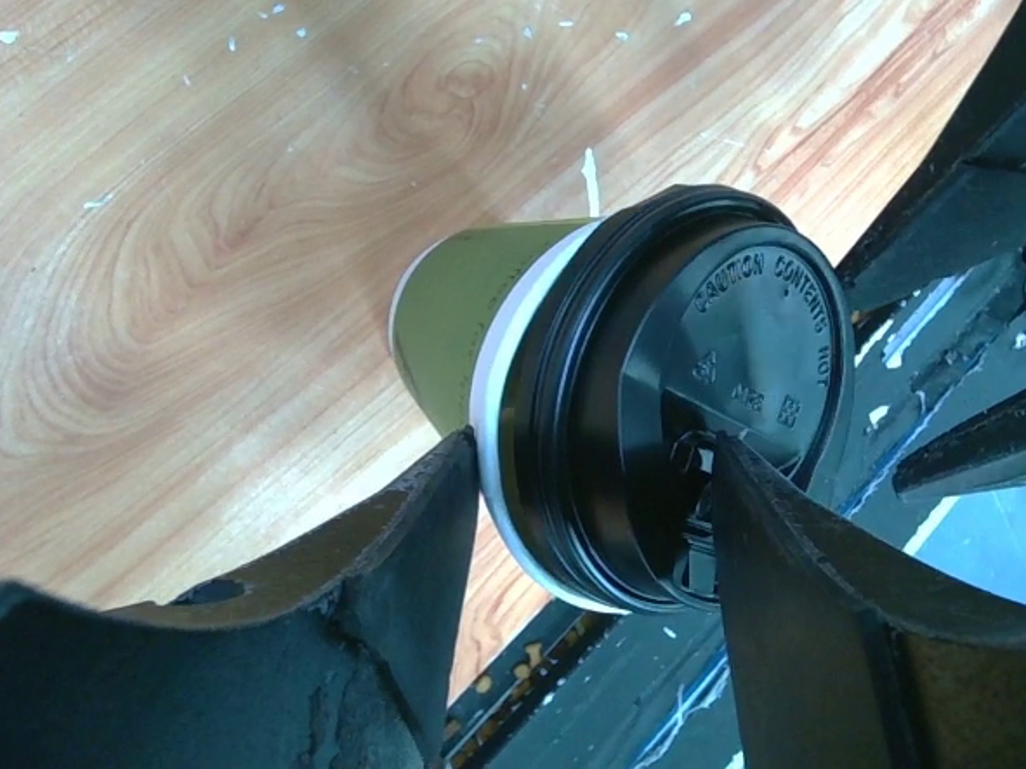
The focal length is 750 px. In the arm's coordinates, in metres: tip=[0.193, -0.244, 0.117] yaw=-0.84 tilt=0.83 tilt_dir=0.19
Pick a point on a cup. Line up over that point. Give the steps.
Cup: at (622, 334)
Going straight down, the gripper lands at: (595, 447)
Offset right in the image: about -0.005 m, after correcting for the viewing angle (in raw pixels, the point is right of the landing spot)
Offset up in the image: about 0.026 m
Image right, in the arm's axes = (cos(yaw), sin(yaw)) = (cos(-0.84), sin(-0.84)) = (0.667, -0.745)
Image up, in the arm's axes = (-sin(yaw), cos(yaw)) = (0.745, 0.667)
Move = offset right * image right + offset up * image up = -0.005 * (0.667, -0.745) + 0.026 * (0.745, 0.667) = (0.016, 0.021) m
Goal = tip + move = (0.193, -0.244) + (0.016, 0.021) = (0.209, -0.223) m
Distance to move = sqrt(0.016^2 + 0.021^2) = 0.026 m
Lined up already (within 0.02 m)? 0.026 >= 0.02, so no
